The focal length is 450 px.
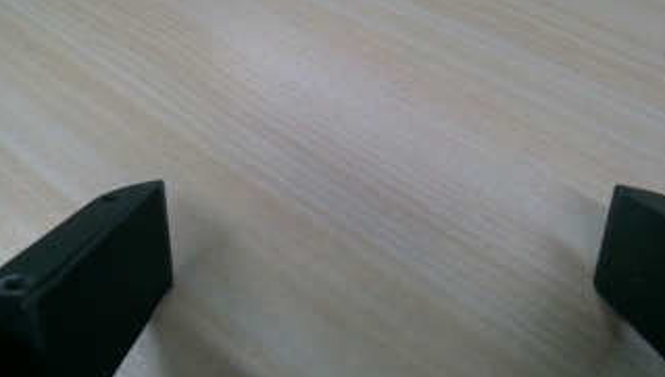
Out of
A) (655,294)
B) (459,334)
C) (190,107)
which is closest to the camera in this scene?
(655,294)

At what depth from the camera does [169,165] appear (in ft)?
0.363

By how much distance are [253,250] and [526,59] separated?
0.296ft

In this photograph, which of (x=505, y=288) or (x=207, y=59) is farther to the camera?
(x=207, y=59)

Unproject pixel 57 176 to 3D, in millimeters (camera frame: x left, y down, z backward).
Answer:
(67, -3, -109)

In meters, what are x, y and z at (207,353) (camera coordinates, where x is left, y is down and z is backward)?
(0.025, 0.033, -0.093)

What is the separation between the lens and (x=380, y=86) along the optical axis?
0.120 metres

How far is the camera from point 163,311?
97mm

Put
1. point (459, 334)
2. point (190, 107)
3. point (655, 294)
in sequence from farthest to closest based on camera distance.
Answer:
point (190, 107)
point (459, 334)
point (655, 294)

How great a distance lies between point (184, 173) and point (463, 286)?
0.228 ft

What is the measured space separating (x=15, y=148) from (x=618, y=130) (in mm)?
153

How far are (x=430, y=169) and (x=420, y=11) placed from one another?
0.172 ft

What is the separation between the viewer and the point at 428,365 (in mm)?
92

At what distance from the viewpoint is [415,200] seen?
0.107 metres

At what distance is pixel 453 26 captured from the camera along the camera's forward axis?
0.423 feet

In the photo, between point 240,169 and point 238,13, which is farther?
point 238,13

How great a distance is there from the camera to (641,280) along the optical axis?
7.6 cm

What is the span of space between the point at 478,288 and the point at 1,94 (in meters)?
0.130

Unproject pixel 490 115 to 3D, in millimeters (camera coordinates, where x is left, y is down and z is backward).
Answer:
(-41, -19, -116)

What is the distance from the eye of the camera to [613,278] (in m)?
0.082

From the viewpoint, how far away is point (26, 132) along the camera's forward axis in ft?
0.375

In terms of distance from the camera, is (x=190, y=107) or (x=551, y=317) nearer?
(x=551, y=317)

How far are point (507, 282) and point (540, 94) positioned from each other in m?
0.053
